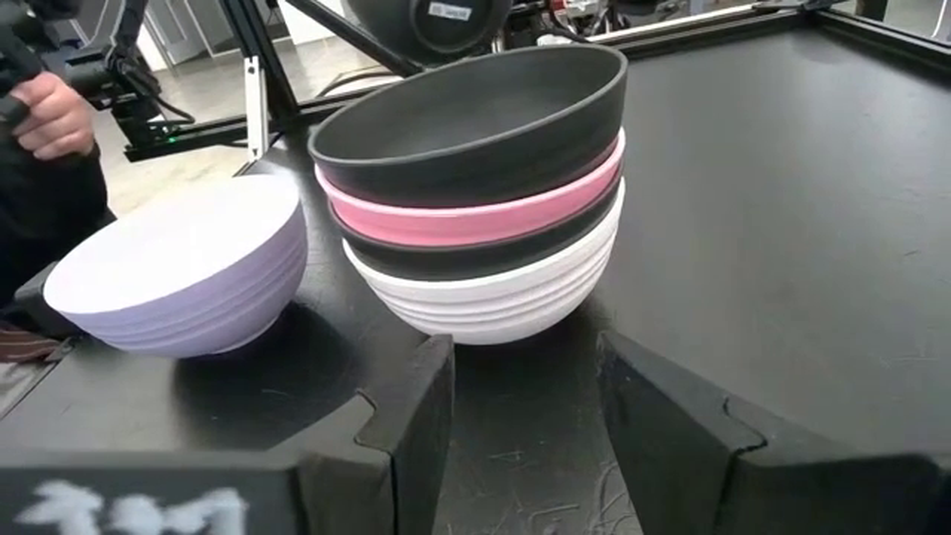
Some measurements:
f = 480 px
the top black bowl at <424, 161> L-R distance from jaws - left: 1 inch
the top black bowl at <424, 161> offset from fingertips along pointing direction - 3 inches
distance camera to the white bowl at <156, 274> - 13 inches
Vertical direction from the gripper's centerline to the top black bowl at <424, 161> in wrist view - up
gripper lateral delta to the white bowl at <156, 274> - left: 9 inches
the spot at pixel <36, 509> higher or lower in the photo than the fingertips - lower
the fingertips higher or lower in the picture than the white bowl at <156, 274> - lower
